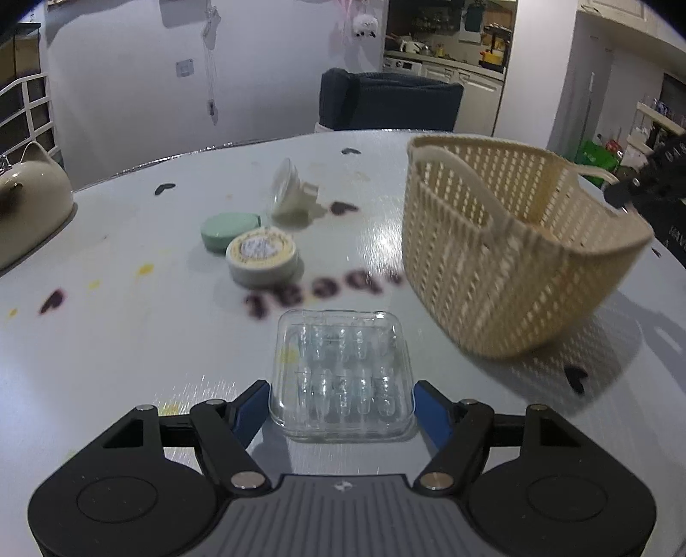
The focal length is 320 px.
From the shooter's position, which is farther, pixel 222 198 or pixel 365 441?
pixel 222 198

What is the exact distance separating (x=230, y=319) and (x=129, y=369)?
0.075 m

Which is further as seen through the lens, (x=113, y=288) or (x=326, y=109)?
(x=326, y=109)

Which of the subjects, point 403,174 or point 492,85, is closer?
point 403,174

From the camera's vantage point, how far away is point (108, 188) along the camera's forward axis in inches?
13.45

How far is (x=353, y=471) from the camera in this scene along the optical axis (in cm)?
14.1

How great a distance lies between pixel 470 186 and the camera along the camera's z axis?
0.125 meters

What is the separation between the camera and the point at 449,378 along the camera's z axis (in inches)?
7.04

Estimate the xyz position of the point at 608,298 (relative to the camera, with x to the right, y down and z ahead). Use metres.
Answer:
(0.272, -0.015, 0.242)

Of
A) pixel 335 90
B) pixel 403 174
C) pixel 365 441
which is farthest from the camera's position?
pixel 335 90

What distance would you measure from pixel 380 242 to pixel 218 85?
3.046ft

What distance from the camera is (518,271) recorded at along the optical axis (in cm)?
12.7

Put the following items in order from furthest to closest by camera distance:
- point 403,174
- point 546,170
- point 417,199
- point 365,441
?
point 403,174, point 546,170, point 417,199, point 365,441

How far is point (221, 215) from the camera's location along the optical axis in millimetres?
262

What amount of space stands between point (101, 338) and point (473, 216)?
30.5 cm

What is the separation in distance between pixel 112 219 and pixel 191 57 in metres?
0.795

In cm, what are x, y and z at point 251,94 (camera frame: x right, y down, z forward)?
(-29.2, -71.1, 83.2)

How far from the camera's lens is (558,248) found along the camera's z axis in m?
0.107

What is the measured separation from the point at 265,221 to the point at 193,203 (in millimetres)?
97

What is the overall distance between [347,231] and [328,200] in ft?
0.196

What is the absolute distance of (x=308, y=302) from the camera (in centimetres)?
21.3

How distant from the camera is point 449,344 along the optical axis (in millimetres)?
196

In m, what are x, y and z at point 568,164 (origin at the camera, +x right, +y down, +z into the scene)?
(0.213, -0.140, 0.220)
